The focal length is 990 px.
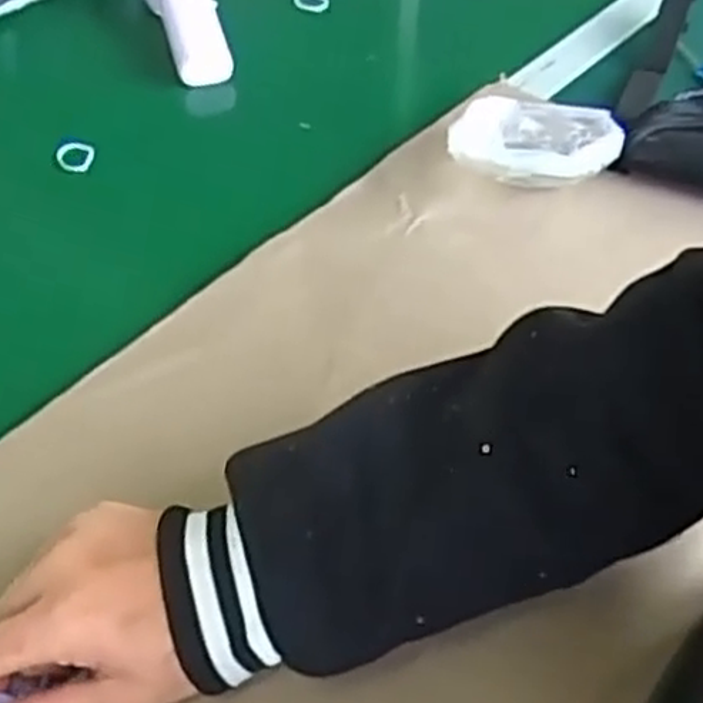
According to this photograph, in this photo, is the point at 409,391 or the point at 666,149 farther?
the point at 666,149

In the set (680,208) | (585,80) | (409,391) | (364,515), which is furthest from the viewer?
(585,80)

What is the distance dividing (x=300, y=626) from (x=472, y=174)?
368 millimetres

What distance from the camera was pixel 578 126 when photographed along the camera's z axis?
0.688 meters

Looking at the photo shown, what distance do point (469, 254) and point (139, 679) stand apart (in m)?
0.353

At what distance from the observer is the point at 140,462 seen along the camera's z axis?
0.513 m

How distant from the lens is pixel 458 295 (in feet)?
2.057

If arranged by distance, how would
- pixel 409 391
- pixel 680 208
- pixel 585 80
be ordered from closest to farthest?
1. pixel 409 391
2. pixel 680 208
3. pixel 585 80

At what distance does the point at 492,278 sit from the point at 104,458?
26.7cm

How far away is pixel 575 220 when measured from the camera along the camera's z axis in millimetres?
665

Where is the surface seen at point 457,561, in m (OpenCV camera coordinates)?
(0.044, 0.086, 0.410)

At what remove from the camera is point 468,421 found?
41.9 centimetres

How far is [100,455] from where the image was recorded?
510 millimetres

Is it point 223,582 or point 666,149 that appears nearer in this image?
point 223,582

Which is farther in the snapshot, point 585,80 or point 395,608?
point 585,80

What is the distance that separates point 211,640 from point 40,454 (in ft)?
0.488

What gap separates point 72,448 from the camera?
0.507 m

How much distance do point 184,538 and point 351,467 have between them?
0.082 m

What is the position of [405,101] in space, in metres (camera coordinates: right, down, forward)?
(0.069, -0.316, 1.245)

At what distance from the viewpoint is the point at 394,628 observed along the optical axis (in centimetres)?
42.2

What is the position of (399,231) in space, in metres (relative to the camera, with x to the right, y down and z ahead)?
(0.032, -0.079, 0.649)

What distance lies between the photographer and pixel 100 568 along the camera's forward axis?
1.332 feet

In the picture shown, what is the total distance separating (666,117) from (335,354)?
0.304 meters
